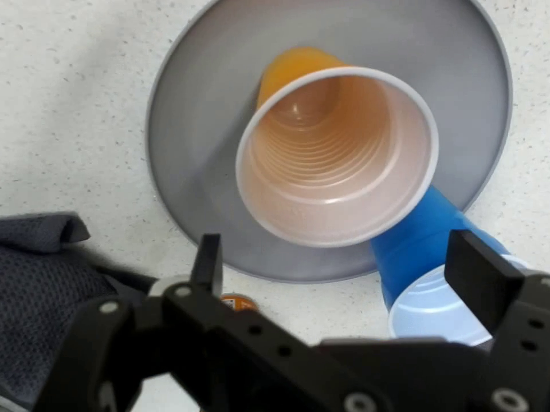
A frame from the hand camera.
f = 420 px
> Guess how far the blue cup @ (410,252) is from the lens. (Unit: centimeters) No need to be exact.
26 centimeters
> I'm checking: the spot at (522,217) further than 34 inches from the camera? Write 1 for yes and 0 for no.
0
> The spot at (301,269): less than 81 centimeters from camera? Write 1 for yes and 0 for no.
1
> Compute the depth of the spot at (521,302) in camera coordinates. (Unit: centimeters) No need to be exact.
10 centimeters
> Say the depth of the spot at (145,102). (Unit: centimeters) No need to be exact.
29 centimeters
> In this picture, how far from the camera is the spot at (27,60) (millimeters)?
267 millimeters
